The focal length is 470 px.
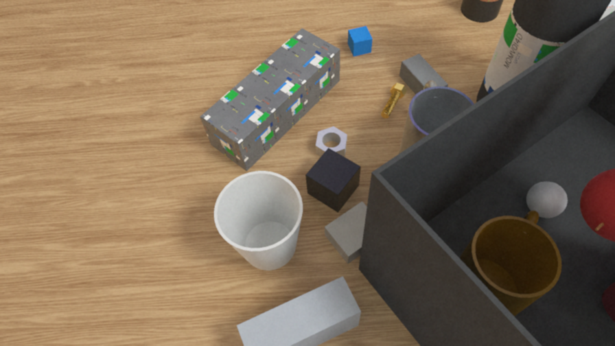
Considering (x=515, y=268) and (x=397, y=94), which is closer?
(x=515, y=268)

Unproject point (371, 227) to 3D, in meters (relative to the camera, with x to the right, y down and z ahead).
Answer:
(0.058, 0.049, 0.421)

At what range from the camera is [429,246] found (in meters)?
0.34

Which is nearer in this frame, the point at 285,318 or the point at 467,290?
the point at 467,290

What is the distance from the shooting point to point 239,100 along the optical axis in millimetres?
595

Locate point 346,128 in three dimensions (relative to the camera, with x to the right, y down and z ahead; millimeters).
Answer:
(55, -61, 644)

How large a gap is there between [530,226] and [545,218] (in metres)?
0.14

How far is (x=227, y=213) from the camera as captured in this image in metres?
0.51

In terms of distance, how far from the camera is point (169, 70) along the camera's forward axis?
71.6 centimetres

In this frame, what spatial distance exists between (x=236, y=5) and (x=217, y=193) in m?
0.36

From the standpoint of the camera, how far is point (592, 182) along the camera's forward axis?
436 millimetres

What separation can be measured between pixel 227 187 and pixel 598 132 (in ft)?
1.61

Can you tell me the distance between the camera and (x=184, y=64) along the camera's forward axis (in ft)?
2.37

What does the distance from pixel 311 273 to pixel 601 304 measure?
31.6 cm

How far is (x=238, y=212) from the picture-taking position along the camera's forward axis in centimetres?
52.9

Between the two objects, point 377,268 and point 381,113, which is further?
point 381,113

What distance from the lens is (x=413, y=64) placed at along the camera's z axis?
25.85 inches
